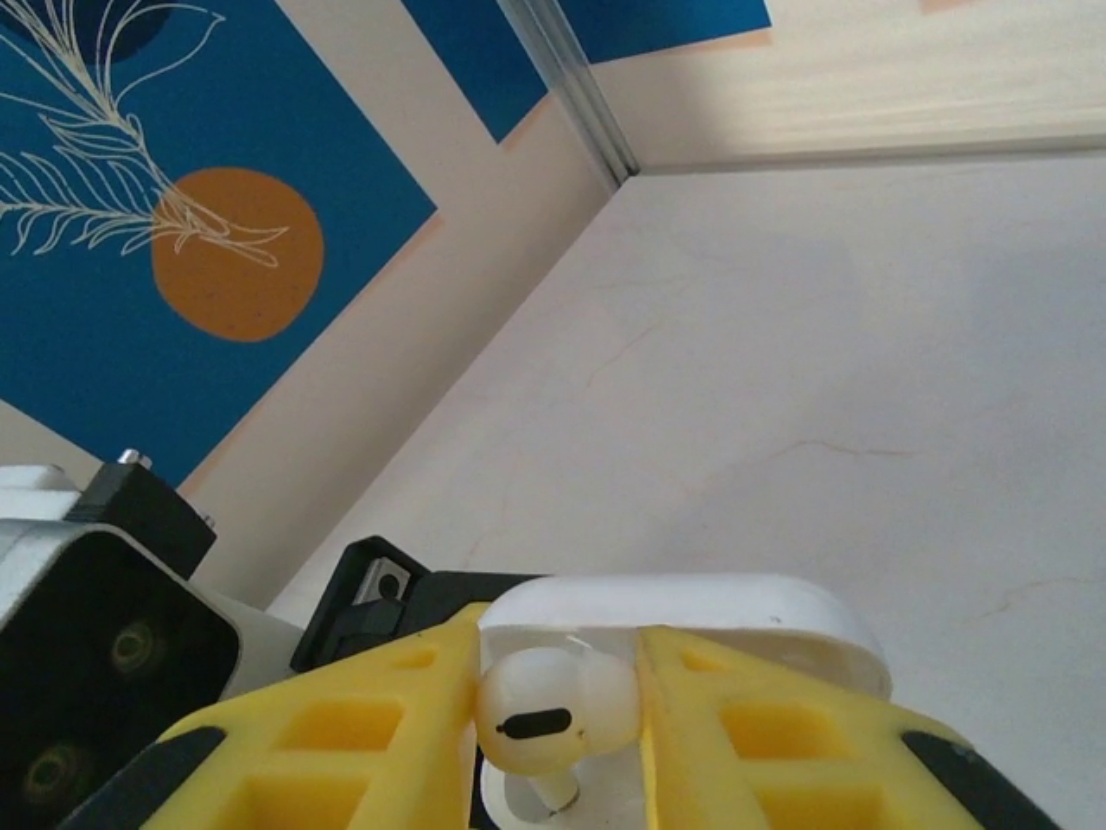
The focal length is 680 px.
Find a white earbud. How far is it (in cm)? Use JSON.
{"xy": [555, 708], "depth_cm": 8.0}
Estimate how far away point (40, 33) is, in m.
0.519
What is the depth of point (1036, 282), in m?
0.450
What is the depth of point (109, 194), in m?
0.569
